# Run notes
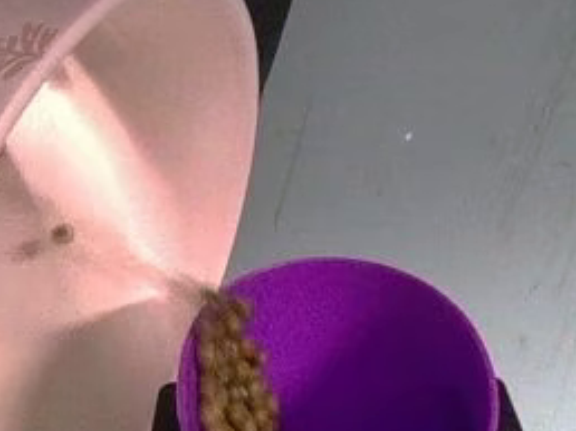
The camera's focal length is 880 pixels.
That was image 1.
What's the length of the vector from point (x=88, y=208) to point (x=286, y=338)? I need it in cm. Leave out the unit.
8.7

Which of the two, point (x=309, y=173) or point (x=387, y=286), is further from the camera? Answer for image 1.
point (x=309, y=173)

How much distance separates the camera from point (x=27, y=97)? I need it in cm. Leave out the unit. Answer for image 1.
12.1

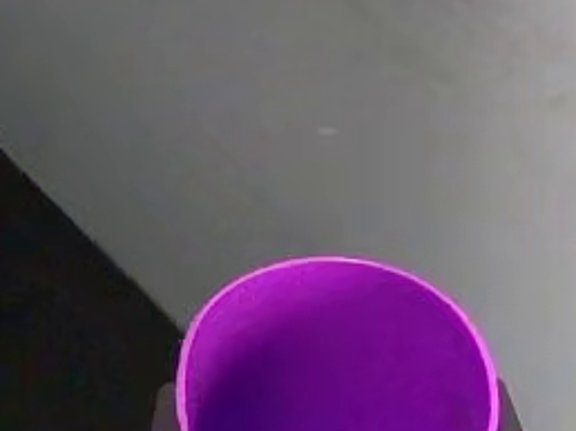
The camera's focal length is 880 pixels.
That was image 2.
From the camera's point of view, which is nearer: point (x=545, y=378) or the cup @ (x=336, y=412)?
cup @ (x=336, y=412)

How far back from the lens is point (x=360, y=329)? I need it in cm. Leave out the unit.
17.0

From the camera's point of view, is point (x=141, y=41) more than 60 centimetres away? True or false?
true

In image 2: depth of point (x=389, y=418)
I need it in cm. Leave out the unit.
17.5

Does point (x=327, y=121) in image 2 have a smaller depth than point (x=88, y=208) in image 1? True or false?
false

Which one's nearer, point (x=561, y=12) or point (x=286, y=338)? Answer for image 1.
point (x=286, y=338)

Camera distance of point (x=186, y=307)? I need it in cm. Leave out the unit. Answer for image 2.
86.2

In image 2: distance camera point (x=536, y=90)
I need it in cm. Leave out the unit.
68.1

